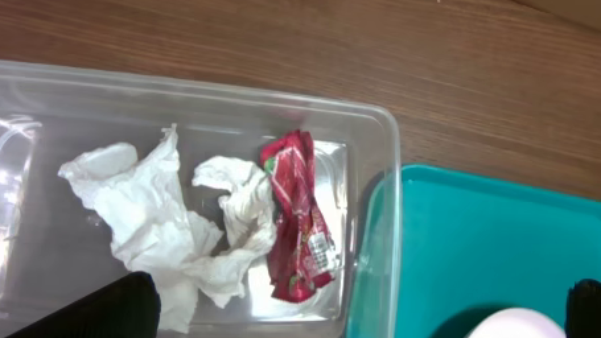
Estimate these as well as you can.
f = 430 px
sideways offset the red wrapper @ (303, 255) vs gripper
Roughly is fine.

Roughly 5 centimeters to the left for the red wrapper @ (303, 255).

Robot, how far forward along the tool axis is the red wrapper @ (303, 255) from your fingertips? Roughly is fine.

The red wrapper @ (303, 255) is 20 centimeters ahead.

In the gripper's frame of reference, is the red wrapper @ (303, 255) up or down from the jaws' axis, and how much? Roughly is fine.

The up/down move of the end effector in its own frame that lines it up with the red wrapper @ (303, 255) is 16 centimeters down.

